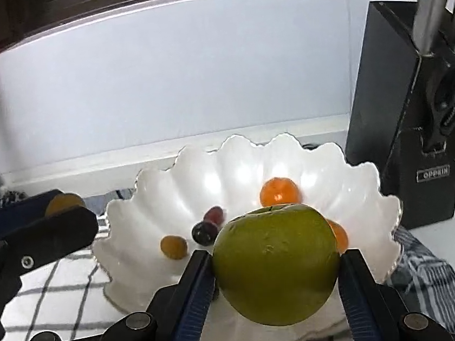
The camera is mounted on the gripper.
Operator: If a vertical line is drawn on the image halfway between the black knife block @ <418, 130> and the green apple, is the black knife block @ <418, 130> to its left or right?
Robot: right
Operator: A sideways reach starts at the black knife block @ <418, 130> and ends at the green apple. Which image direction is that, right or left?
Robot: left
Operator: At a constant speed, which of the black knife block @ <418, 130> or the green apple would the camera reach sooner if heading straight for it?
Robot: the green apple
Operator: If this photo were printed on thin paper and viewed from the printed side, on which side would the bowl @ <357, 195> be: right or left?
Robot: right
